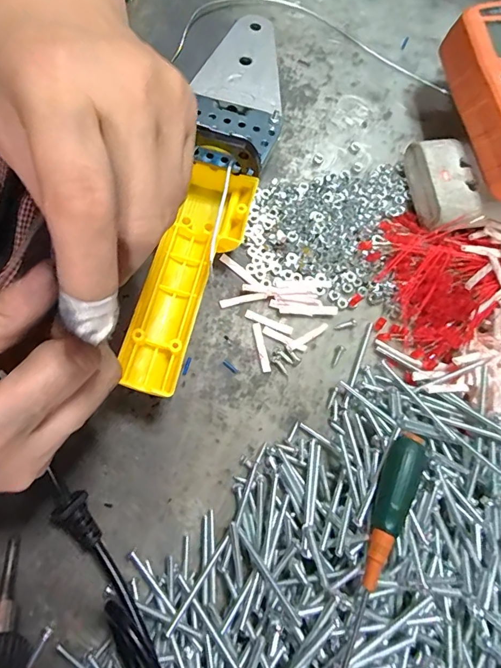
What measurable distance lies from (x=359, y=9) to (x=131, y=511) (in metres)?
0.40

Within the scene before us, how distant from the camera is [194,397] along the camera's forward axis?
25.8cm

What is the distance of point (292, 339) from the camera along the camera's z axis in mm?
269

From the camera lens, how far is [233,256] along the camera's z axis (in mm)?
273

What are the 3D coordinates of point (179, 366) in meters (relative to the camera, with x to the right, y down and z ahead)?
(-0.038, 0.016, 0.219)

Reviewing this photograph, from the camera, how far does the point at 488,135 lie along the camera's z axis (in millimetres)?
254

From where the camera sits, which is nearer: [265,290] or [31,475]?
[31,475]

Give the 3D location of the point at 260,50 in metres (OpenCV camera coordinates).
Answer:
(0.007, -0.205, 0.276)

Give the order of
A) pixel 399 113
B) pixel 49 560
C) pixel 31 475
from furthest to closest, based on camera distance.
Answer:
pixel 399 113 > pixel 49 560 > pixel 31 475

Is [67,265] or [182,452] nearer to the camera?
[67,265]

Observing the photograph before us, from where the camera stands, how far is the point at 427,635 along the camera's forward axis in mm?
239

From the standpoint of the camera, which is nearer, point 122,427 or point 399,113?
point 122,427

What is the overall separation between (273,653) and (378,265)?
22.1cm

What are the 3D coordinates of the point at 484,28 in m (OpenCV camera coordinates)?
(0.144, -0.189, 0.247)

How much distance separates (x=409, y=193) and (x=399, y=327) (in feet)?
0.32

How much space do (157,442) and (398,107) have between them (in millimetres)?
293

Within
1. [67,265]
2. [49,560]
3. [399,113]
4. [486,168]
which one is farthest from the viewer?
[399,113]

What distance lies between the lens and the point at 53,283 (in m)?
0.15

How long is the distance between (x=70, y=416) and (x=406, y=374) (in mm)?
203

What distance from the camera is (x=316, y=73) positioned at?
29.7 centimetres

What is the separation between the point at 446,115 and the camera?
305 mm

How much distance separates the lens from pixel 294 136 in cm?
28.9

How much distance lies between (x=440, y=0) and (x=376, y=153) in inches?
5.96
